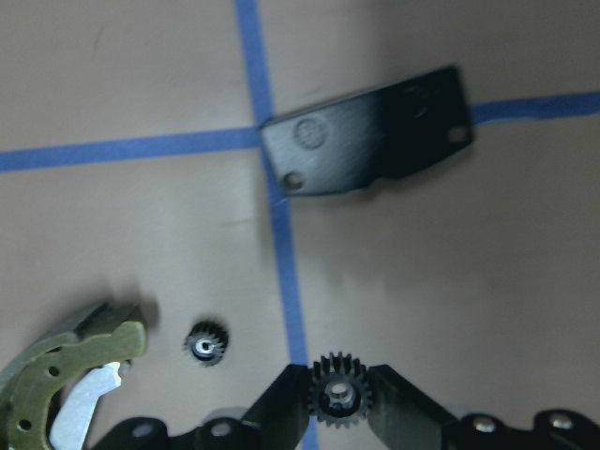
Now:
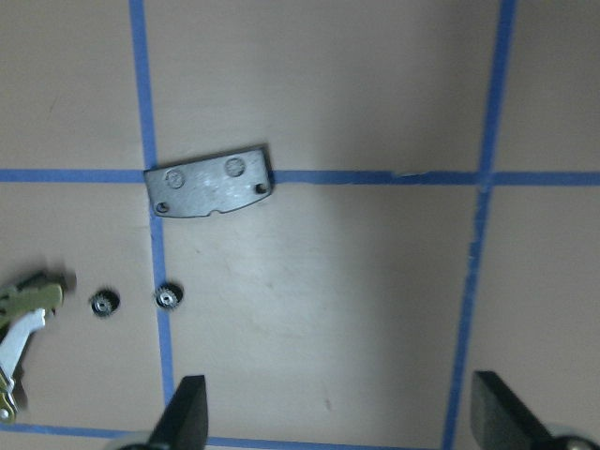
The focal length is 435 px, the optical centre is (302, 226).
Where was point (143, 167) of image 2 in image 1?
[253, 122]
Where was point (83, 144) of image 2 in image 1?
[158, 95]
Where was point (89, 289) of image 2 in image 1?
[181, 322]
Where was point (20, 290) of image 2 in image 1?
[80, 336]
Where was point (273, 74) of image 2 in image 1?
out of view
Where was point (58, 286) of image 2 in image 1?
[137, 324]
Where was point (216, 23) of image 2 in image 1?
out of view
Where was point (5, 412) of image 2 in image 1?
out of view
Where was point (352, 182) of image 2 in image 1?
out of view
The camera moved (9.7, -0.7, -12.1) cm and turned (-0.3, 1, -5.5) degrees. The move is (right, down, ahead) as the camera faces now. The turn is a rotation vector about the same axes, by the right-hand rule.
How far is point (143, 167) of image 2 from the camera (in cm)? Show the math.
In image 1: (253, 122)
Lens distortion: small
Corrected for the turn = (253, 122) rotated by (0.3, -1, 5.5) degrees = (256, 115)
Shift in x = 256 - 143 = 113 px
Pixels from centre = 256 - 302 = -46 px
Depth = (focal length * move right - pixels from centre * move ahead) / shift = (435 * 9.7 - (-46) * (-12.1)) / 113 = (4219.5 - 556.6) / 113 = 3662.9 / 113 = 32.4 cm
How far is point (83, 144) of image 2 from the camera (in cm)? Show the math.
In image 1: (158, 95)
Lens distortion: small
Corrected for the turn = (158, 95) rotated by (0.3, -1, 5.5) degrees = (163, 78)
Shift in x = 163 - 83 = 80 px
Pixels from centre = 163 - 302 = -139 px
Depth = (focal length * move right - pixels from centre * move ahead) / shift = (435 * 9.7 - (-139) * (-12.1)) / 80 = (4219.5 - 1681.9) / 80 = 2537.6 / 80 = 31.7 cm
